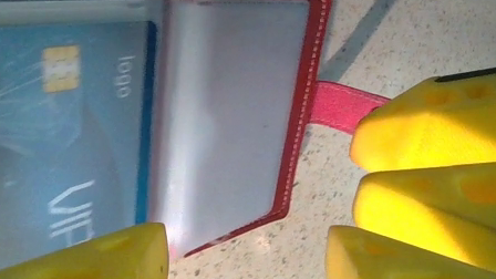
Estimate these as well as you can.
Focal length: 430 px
Input: How does the arm need to move the fingertips, in the gripper frame, to reach the blue credit card at (42, 106)?
Output: The move that takes the tool tip to the blue credit card at (42, 106), in its own frame, is 48 millimeters left, 23 millimeters up and 20 millimeters forward.
